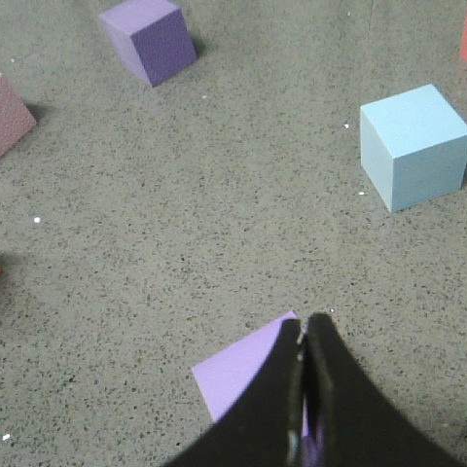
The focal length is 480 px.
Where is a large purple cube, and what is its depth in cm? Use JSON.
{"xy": [147, 29], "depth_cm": 46.1}
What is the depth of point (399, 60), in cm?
48.2
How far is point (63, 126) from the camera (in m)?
0.474
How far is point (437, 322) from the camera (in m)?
0.312
